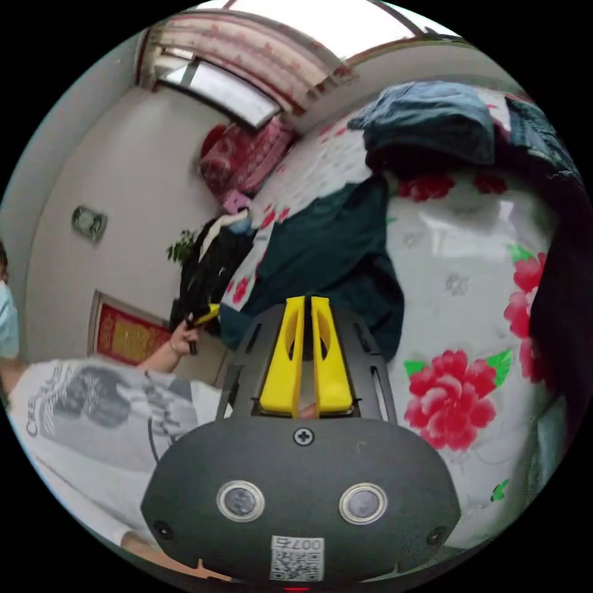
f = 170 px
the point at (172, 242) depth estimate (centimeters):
152
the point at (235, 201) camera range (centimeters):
136
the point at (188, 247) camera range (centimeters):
126
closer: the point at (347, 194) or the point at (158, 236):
point at (347, 194)
